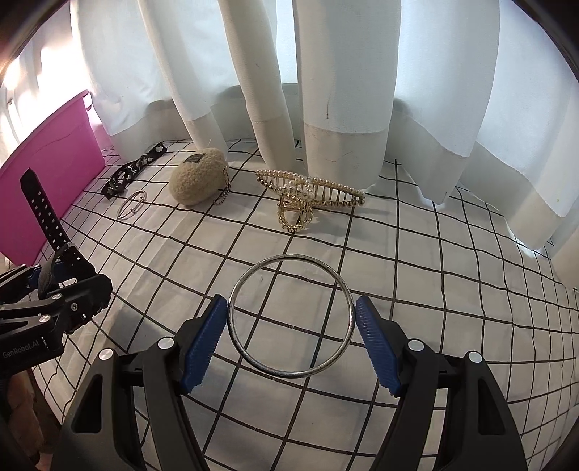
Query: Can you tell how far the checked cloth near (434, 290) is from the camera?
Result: ~15 cm.
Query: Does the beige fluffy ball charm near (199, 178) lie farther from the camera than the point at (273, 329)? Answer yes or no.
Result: Yes.
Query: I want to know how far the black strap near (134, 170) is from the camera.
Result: ~27 cm.
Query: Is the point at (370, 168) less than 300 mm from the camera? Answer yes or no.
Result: Yes.
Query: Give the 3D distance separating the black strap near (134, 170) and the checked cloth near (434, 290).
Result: ~42 cm.
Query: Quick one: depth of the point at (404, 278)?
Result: ~16 cm.
